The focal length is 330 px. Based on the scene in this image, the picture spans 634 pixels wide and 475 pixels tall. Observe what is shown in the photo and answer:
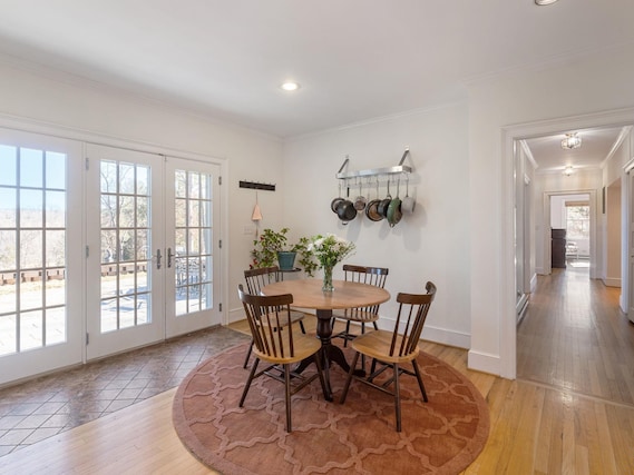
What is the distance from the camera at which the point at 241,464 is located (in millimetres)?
1825

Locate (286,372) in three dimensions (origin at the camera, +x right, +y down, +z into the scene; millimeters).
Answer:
(-200, 903, 2183)

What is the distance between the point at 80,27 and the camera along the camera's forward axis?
89.7 inches

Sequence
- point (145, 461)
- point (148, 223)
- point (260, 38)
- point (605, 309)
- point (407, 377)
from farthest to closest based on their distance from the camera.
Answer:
point (605, 309)
point (148, 223)
point (407, 377)
point (260, 38)
point (145, 461)

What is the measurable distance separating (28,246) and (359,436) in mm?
3106

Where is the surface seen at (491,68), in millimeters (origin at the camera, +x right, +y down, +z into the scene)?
(1506, -1457, 2775)

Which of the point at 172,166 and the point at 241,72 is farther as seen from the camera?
the point at 172,166

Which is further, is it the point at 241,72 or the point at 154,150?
the point at 154,150

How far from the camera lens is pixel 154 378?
2879mm

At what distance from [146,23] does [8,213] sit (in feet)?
6.39

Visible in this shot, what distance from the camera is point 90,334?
10.5 ft

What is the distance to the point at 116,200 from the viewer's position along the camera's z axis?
133 inches

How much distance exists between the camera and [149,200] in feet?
12.0

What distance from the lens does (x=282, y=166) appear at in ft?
17.1

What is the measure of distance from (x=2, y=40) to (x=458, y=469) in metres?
4.20

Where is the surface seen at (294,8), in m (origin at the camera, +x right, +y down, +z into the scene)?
(-0.14, -1.45, 2.05)

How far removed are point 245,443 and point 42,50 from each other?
3295 mm

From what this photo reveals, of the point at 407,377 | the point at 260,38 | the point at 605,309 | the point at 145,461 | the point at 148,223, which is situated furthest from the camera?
the point at 605,309

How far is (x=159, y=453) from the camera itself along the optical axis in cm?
194

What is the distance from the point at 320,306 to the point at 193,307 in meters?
2.38

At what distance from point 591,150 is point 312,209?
18.1 ft

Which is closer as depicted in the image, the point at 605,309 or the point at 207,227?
the point at 207,227

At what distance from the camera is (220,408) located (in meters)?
2.38
